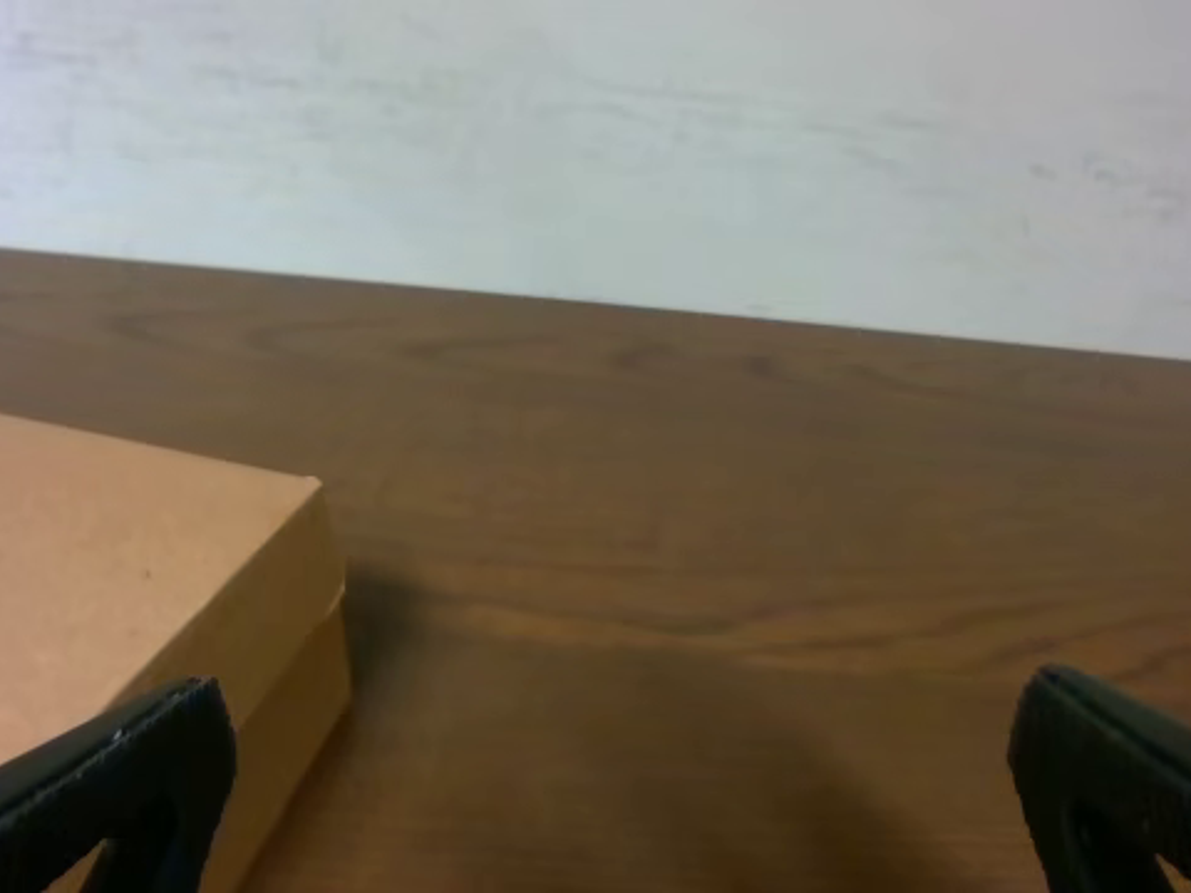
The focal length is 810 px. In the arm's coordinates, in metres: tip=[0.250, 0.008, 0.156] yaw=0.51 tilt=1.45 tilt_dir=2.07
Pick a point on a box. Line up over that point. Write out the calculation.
Box: at (68, 566)
Going straight down, the gripper lands: below the picture
Offset right in the picture ≈ -0.133 m
Offset up in the picture ≈ 0.089 m
Picture right, in the arm's axes = (cos(yaw), sin(yaw)) = (cos(0.51), sin(0.51)) = (0.873, 0.488)
Picture up, in the arm's axes = (-sin(yaw), cos(yaw)) = (-0.488, 0.873)
Move = offset right × picture right + offset up × picture up = -0.133 × (0.873, 0.488) + 0.089 × (-0.488, 0.873) = (-0.160, 0.013) m
Goal = tip + move = (0.250, 0.008) + (-0.160, 0.013) = (0.090, 0.021) m
Distance to move = √((-0.160)² + 0.013²) = 0.161 m
Lined up before moving (within 0.02 m)? 0.161 ≥ 0.02, so no
